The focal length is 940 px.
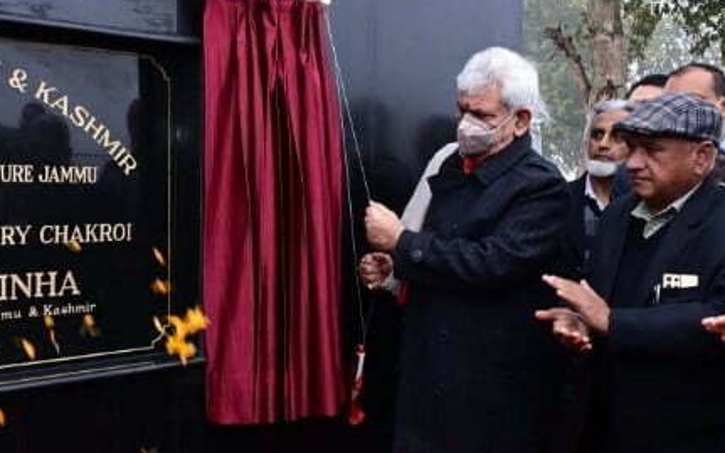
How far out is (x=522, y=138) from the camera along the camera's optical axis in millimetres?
3113

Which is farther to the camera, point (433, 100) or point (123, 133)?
point (433, 100)

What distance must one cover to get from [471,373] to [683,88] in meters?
1.65

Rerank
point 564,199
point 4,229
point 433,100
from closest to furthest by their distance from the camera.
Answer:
point 4,229 → point 564,199 → point 433,100

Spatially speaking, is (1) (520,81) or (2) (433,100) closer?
(1) (520,81)

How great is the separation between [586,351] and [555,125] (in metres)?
28.6

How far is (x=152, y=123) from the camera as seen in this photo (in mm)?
2940

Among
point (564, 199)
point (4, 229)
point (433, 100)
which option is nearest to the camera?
point (4, 229)

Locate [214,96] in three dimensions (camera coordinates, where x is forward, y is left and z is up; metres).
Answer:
(2.98, 0.47, 0.41)

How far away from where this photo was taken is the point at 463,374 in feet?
9.83

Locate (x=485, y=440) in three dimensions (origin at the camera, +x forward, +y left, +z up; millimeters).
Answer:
(2972, -381, -667)

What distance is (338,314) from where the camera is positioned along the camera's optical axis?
342 centimetres

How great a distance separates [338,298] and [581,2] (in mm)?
18265

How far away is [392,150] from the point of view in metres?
3.73

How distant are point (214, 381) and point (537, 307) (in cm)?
107

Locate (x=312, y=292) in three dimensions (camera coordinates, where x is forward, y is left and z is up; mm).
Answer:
(3269, 176, -228)

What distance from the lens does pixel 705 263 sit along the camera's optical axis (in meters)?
2.60

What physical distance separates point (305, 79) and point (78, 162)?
34.7 inches

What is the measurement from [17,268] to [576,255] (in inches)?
70.0

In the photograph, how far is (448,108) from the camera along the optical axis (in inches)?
157

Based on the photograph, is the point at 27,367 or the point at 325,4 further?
the point at 325,4

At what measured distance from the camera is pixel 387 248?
307 cm

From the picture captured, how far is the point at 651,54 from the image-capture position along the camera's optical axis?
32.9 metres
